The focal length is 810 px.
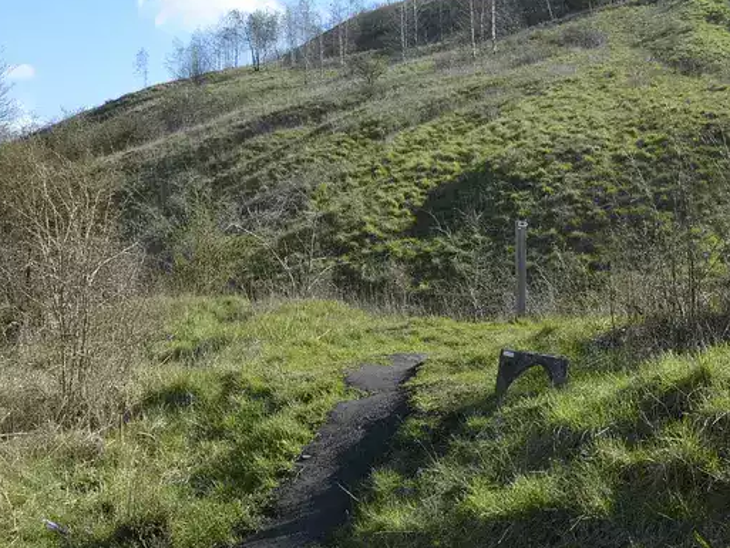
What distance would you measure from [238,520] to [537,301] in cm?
1021

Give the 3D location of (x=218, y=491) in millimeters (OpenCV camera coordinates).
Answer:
(-1258, 1861, 7089)

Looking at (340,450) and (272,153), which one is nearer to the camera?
(340,450)

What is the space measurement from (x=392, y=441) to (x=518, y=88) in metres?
31.6

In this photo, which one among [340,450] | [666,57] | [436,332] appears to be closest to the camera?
[340,450]

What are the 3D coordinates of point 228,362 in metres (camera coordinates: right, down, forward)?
(-1.74, 1.11, 10.42)

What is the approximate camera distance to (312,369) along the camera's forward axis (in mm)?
9904

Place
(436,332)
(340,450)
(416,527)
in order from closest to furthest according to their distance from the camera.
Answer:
(416,527) → (340,450) → (436,332)

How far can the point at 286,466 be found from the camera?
735 centimetres

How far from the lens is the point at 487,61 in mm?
46418

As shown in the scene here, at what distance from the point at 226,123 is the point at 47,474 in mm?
35774

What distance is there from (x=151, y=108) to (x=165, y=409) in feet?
161

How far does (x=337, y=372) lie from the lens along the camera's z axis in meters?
9.64

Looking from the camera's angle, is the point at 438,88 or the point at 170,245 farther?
the point at 438,88

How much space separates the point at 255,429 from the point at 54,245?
3.48 m

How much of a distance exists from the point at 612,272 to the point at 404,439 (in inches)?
119

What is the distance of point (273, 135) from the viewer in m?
36.4

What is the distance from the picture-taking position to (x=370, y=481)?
664cm

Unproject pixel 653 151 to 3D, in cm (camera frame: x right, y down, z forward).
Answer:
(941, -400, 2633)

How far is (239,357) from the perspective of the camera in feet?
35.3

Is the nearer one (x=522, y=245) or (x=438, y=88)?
(x=522, y=245)

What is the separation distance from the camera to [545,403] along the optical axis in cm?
640

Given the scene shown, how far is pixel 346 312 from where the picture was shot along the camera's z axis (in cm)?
1402
